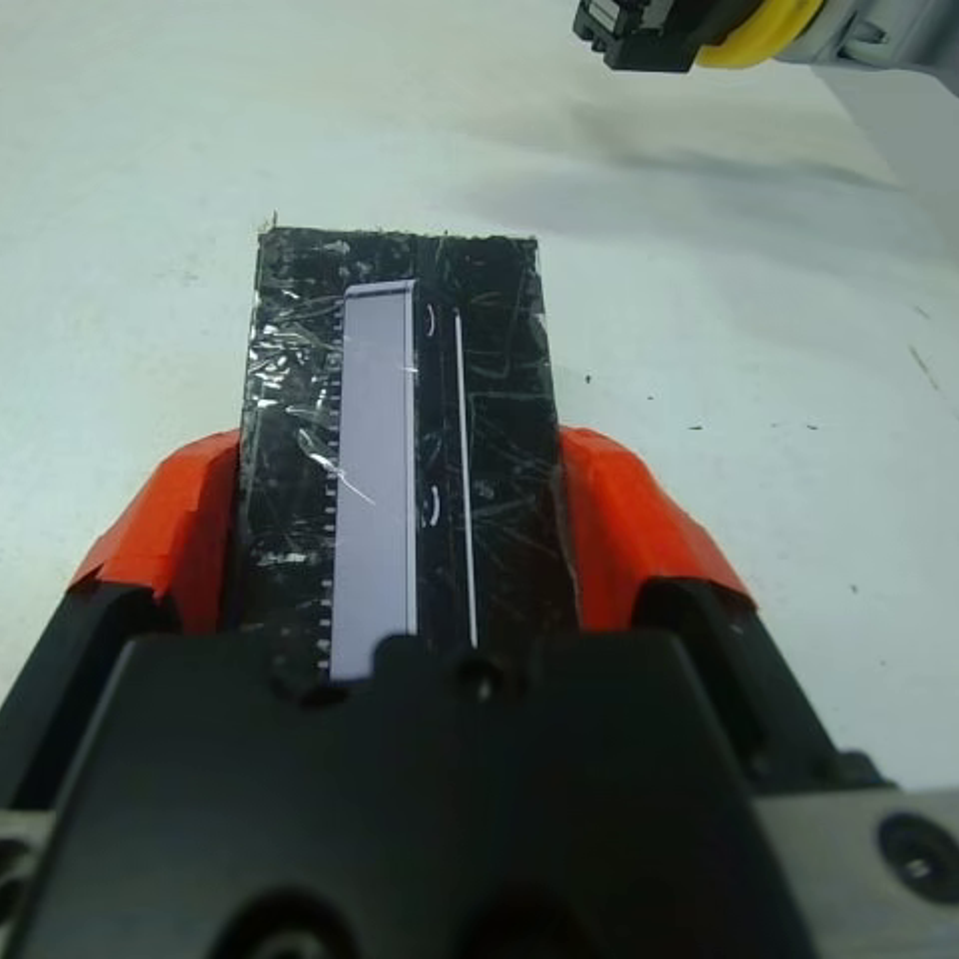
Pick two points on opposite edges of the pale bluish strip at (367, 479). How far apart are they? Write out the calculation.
Actual size: about 1.4 cm
Edge pixels: (338, 479), (414, 479)
Size in the image = 414 - 338 = 76 px
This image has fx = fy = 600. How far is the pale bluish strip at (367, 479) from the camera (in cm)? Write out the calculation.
Depth = focal length * actual size / size in the image = 600 * 1.4 / 76 = 11.1 cm
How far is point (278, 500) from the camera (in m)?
0.113
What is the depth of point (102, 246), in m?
0.189
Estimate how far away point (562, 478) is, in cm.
11.6
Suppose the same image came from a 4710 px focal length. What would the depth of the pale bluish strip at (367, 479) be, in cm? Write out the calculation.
Depth = focal length * actual size / size in the image = 4710 * 1.4 / 76 = 86.8 cm
